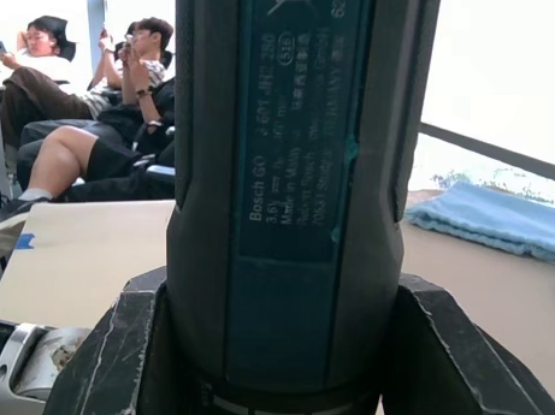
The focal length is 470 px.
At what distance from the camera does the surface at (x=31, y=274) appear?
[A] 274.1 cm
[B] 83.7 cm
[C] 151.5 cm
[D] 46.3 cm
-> D
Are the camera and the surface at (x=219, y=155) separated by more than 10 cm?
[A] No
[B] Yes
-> A
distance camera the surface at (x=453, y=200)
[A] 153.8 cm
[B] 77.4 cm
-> B
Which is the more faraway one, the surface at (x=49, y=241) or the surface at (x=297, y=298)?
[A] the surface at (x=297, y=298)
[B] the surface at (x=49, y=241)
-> B
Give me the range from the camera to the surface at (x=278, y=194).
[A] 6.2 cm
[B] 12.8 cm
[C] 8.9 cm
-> A
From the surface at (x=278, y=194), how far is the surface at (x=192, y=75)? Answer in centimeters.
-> 1.9 cm
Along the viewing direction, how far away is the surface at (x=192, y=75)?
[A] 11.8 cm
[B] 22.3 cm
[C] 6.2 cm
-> C
